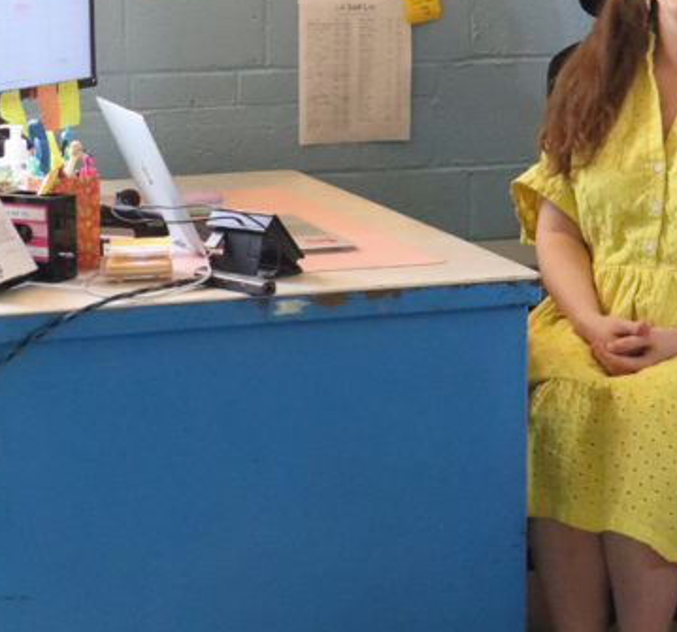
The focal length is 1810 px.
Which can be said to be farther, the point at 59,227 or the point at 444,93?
the point at 444,93

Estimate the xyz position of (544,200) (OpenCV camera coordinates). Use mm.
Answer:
(311, -174, 2740)

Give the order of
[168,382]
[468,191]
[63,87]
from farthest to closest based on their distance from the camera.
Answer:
[468,191]
[63,87]
[168,382]

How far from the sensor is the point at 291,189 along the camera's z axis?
3134 mm

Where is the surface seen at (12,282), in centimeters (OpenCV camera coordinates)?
(-39, -4, 218)

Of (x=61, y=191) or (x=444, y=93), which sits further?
(x=444, y=93)

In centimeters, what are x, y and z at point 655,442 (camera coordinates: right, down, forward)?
(42, 17, 241)

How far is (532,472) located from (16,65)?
1049 mm

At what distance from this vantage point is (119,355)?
84.5 inches

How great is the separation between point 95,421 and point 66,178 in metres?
0.35

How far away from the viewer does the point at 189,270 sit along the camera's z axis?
7.53 feet

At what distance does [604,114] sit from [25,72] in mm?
929

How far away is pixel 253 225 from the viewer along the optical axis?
2243 millimetres

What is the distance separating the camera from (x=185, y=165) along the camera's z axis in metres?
3.40

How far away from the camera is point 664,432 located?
2.41 m

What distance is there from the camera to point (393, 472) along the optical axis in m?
2.29

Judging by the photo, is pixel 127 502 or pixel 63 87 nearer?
pixel 127 502

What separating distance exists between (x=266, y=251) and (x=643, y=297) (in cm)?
62

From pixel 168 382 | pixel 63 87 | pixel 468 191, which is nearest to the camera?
pixel 168 382

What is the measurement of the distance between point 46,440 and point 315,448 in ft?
1.10

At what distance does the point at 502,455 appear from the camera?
7.66 ft

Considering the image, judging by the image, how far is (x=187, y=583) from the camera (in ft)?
7.29

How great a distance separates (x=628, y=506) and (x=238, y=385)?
579 millimetres
